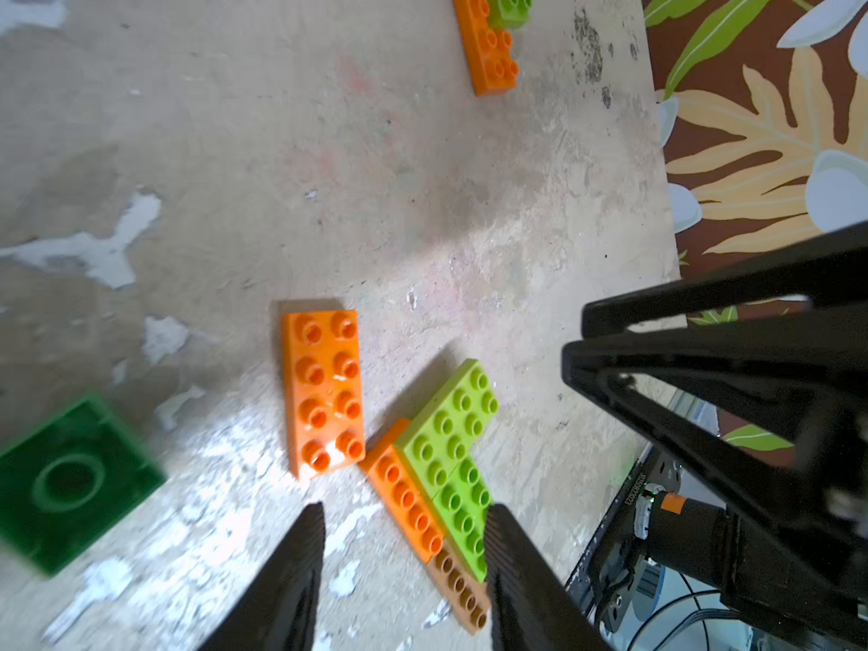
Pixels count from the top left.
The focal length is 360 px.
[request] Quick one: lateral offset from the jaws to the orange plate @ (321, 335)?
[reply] Left 0.036 m.
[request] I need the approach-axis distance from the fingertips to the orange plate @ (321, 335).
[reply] Approximately 0.068 m.
